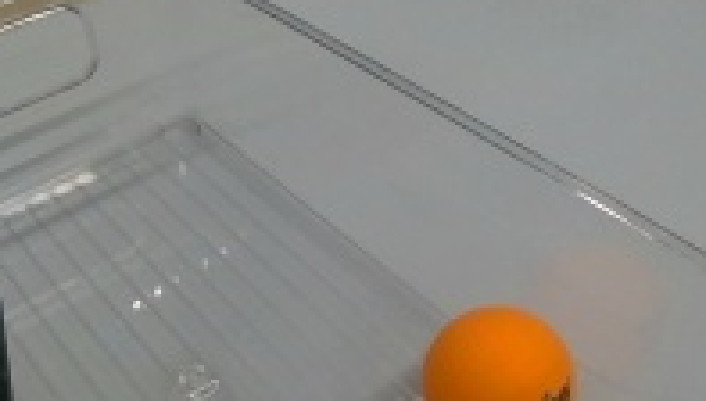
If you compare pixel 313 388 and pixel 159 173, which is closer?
pixel 313 388

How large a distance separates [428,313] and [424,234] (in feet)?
0.130

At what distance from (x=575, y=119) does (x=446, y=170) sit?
69 mm

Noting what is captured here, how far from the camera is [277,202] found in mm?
308

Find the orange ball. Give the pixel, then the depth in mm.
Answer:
[499,381], 193 mm

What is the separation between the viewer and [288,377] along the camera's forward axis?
0.243 m

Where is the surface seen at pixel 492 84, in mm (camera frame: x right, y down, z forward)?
(65, -54, 371)

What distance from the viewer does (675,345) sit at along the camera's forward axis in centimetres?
25.6

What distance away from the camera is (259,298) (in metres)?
0.268

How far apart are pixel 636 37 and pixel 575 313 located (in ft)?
0.627

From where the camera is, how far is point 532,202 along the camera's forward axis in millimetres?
309

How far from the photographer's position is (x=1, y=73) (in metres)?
0.381

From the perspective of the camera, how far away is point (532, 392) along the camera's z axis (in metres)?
0.192

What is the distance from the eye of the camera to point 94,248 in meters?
0.287

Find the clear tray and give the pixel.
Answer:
(12, 102)

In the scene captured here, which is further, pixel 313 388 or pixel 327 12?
pixel 327 12

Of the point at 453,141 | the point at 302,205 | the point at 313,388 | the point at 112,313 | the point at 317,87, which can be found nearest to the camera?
the point at 313,388

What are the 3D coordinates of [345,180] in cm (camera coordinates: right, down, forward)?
(-0.3, -0.8, 31.9)

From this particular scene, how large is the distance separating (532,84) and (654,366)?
6.40 inches
